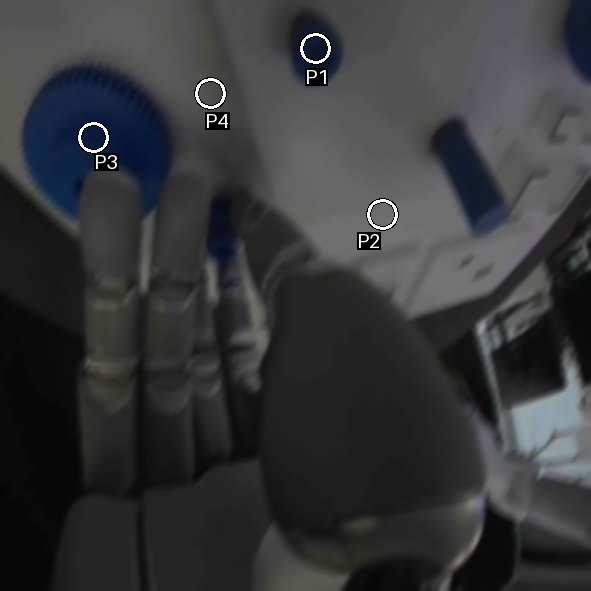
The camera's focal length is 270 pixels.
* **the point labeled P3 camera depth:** 2.6 inches.
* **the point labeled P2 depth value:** 6.3 inches.
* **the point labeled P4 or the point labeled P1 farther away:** The point labeled P4.
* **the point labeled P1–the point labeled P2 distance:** 4.5 inches.
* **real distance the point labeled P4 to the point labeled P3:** 1.7 inches.
